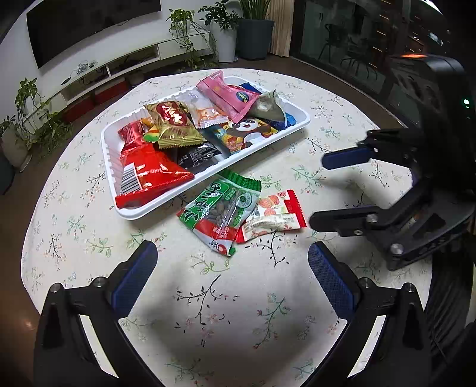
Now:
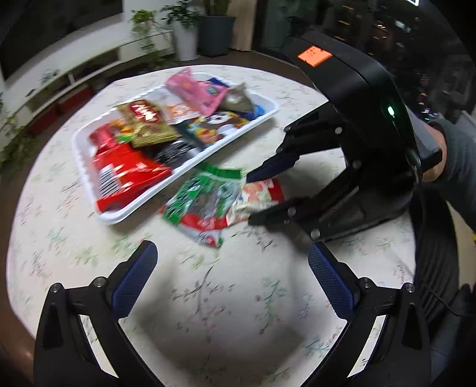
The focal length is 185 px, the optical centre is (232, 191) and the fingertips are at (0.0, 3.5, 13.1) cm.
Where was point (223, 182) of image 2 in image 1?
[243, 192]
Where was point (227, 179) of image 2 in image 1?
[248, 189]
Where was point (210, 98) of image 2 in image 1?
[240, 104]
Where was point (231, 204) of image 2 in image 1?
[248, 216]
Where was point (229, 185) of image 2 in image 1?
[247, 196]
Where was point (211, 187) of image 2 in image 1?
[231, 195]
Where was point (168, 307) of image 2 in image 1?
[171, 307]
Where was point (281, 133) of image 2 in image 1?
[311, 145]
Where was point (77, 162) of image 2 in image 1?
[104, 155]
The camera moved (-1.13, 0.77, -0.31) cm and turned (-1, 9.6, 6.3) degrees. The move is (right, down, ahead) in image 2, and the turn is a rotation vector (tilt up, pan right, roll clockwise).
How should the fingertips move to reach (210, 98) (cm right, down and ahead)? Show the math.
Match in image 1: (240, 104)
Lens distortion: too large to triangulate
Estimated depth ≈ 23.8 cm
Right of the camera ≈ -3.0 cm
Down from the camera ≈ -13.1 cm
From the fingertips = (right, down, depth) - fingertips = (-3.0, -13.1, 23.8) - (0.0, 3.5, 13.1) = (-3.0, -16.6, 10.7) cm
Between the fingers? no
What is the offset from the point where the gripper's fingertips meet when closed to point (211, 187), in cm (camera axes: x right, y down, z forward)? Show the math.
Match in image 1: (231, 195)
Lens distortion: small
Corrected for the turn = (231, 195) rotated by (1, -9.6, -6.3) degrees = (200, 194)
Shift in x = 200 - 211 = -11 px
Pixels from centre = 200 - 232 = -32 px
Depth = (focal length * move right - pixels from centre * move ahead) / shift = (185 * (-1.13) - (-32) * (-0.31)) / (-11) = (-209.05 - 9.92) / (-11) = -218.97 / (-11) = 19.9 cm
Right of the camera = (x - centre x) * depth / focal length = (211 - 232) * 19.9 / 185 = -2.3 cm
Down from the camera = (y - centre y) * depth / focal length = (187 - 191) * 19.9 / 185 = -0.4 cm
From the fingertips = (right, down, depth) - fingertips = (-2.3, -0.4, 19.9) - (0.0, 3.5, 13.1) = (-2.3, -3.9, 6.8) cm
Between the fingers? no
